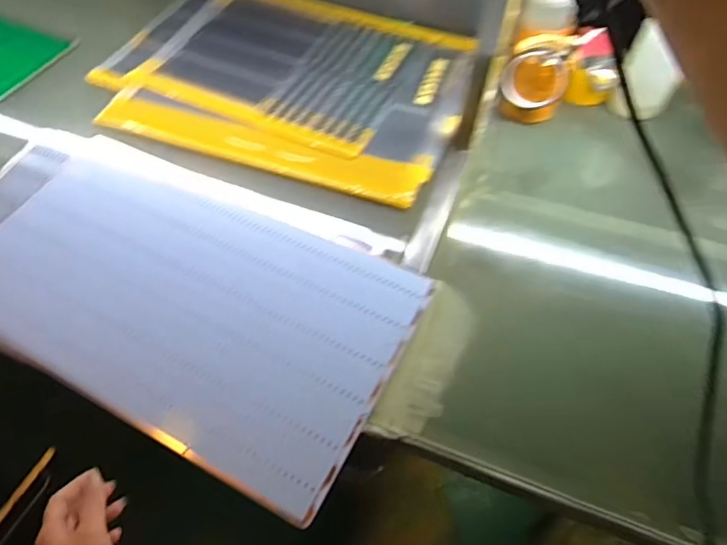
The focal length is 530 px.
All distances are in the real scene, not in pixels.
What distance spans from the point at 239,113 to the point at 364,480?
60.5 cm

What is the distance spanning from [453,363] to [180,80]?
0.67 m

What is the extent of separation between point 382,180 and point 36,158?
22.66 inches

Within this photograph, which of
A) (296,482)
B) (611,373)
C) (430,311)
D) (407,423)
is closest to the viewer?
(296,482)

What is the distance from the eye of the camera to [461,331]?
0.69 m

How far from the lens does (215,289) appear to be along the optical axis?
0.68 meters

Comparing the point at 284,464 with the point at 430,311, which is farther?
the point at 430,311

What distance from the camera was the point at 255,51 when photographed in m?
0.99

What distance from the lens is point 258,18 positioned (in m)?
1.03

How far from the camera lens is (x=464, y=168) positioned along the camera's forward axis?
87.1 centimetres

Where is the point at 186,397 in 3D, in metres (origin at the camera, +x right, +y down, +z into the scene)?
(-0.206, 0.144, 0.593)

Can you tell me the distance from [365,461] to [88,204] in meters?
0.55

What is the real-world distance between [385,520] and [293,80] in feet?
2.37

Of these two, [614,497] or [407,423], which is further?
[614,497]

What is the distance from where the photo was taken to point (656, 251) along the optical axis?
2.875 feet

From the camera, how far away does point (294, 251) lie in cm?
72.4

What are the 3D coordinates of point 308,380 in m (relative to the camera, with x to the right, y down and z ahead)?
(-0.067, 0.127, 0.620)

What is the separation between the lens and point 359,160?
2.703ft

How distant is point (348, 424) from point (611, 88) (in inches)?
26.83

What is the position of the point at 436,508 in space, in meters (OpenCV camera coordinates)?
(0.091, 0.303, 0.689)

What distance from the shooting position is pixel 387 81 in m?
0.93

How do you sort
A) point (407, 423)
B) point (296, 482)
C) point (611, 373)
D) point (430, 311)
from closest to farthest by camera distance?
1. point (296, 482)
2. point (407, 423)
3. point (430, 311)
4. point (611, 373)

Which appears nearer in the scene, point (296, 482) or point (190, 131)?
point (296, 482)
